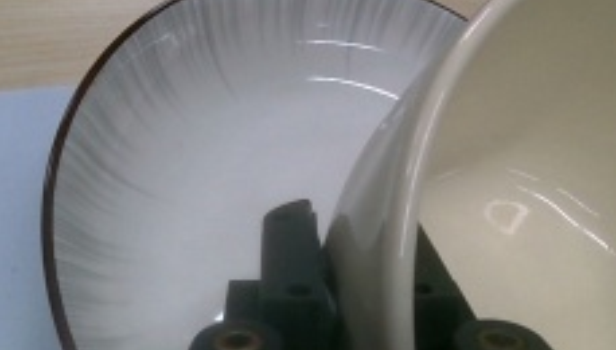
From where this photo was taken, how far away is the spot at pixel <585, 324>? Approximately 138mm
I want to know how far the spot at pixel <571, 149> is from the camera. Approximately 136mm
Compared to the spot at pixel <216, 6>, how much farther from the lens is the spot at pixel <33, 36>? Approximately 30mm
